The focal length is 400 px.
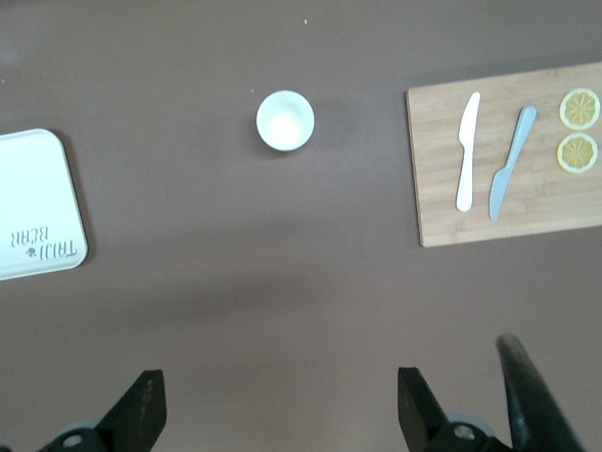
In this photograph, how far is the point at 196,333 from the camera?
2.122 feet

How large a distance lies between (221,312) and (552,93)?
1.971 feet

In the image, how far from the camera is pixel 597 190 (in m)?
0.579

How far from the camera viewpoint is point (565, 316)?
0.619 metres

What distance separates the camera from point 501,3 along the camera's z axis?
0.571 m

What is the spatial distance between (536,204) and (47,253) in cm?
76.6

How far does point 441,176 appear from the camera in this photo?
1.928ft

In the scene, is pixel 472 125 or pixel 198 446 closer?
pixel 472 125

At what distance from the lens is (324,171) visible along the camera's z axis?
610 millimetres

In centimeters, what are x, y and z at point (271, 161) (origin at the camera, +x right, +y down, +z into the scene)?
(-4.5, -10.0, 61.2)

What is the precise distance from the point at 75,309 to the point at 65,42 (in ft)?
1.372

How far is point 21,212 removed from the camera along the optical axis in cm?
63.0

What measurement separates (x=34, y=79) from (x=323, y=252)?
518 millimetres

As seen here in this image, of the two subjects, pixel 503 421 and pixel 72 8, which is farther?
pixel 503 421

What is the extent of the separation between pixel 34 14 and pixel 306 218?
1.675 ft

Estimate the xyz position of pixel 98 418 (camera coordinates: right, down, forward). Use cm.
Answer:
(-34.5, 32.9, 67.1)

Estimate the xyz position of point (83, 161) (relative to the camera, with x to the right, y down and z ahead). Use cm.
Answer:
(-34.1, -10.2, 62.1)

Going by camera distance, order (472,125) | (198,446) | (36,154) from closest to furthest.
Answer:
(472,125) → (36,154) → (198,446)

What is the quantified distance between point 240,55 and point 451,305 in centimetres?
50.6

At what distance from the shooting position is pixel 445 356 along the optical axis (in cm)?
63.5

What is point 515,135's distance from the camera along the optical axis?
1.879 feet

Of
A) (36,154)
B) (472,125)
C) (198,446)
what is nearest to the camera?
(472,125)
